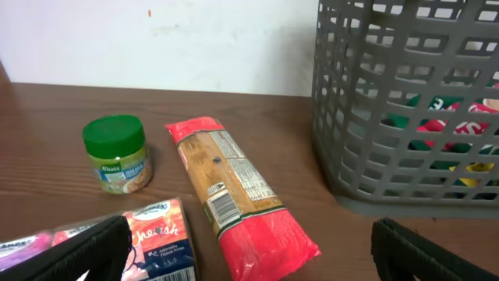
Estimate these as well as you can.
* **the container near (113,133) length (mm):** 97
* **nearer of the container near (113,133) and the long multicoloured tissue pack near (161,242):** long multicoloured tissue pack
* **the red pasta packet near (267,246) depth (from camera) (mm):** 239
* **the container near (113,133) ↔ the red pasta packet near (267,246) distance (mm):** 212
